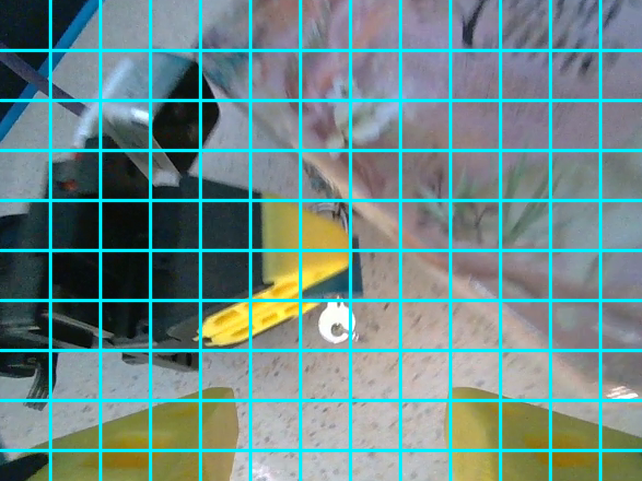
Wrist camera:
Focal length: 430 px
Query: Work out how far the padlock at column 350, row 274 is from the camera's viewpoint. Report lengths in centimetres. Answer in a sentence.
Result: From the viewpoint of this photo, the padlock at column 350, row 274 is 16.6 cm away.
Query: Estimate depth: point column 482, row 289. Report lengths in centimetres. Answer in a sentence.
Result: Point column 482, row 289 has a depth from the camera of 11.3 cm.
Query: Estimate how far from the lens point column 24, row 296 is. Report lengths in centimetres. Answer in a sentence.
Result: The estimated depth of point column 24, row 296 from the camera is 12.4 cm.
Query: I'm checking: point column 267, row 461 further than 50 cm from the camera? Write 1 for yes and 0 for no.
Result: 0
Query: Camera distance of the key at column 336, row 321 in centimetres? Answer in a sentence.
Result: The key at column 336, row 321 appears at a camera distance of 16.7 cm.
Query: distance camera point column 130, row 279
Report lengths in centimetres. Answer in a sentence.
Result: The distance from the camera to point column 130, row 279 comes out to 15.4 cm.
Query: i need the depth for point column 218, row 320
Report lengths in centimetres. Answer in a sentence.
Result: The distance between the lens and point column 218, row 320 is 15.7 cm.
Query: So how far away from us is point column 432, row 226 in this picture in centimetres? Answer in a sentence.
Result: From the viewpoint of this photo, point column 432, row 226 is 12.5 cm away.
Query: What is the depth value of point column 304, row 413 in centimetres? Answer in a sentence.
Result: From where the picture was taken, point column 304, row 413 is about 21.3 cm away.
